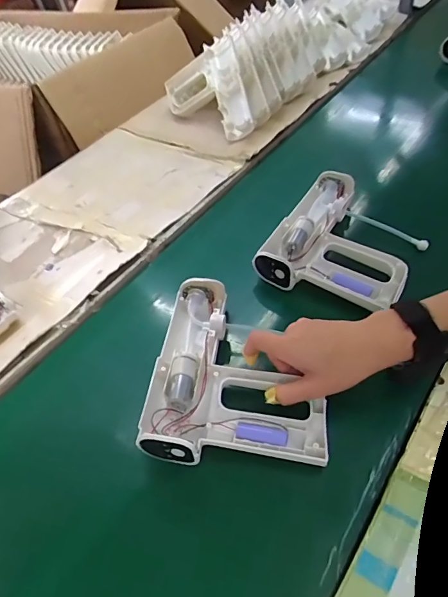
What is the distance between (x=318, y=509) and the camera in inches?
30.57

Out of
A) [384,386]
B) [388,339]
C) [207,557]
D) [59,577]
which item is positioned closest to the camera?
[388,339]

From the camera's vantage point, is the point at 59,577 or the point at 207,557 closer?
the point at 59,577

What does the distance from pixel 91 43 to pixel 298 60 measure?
0.58 metres

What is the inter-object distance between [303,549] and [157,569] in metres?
0.25

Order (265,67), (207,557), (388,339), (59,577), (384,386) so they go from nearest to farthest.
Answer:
(388,339) → (384,386) → (59,577) → (207,557) → (265,67)

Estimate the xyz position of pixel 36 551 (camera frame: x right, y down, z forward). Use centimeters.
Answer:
(-27.6, 37.3, 64.5)

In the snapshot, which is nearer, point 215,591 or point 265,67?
point 215,591

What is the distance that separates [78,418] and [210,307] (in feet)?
1.13

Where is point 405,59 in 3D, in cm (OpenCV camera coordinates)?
(48.4, -63.8, 116.8)

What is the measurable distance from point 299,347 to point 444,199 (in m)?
0.74

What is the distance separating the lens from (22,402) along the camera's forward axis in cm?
69.3

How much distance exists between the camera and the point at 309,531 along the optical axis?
2.502ft

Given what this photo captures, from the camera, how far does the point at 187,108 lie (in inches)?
35.45

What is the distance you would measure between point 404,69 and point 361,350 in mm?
1127

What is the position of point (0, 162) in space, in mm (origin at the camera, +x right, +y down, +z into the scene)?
(-488, -298, 958)

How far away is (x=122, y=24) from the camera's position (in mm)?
1177

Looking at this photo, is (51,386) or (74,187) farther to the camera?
(74,187)

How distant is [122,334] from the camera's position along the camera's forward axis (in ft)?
2.48

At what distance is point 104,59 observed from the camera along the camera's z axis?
3.285 ft

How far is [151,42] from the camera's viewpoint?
1030mm

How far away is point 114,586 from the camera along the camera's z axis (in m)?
0.67

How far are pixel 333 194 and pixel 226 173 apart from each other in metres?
0.20
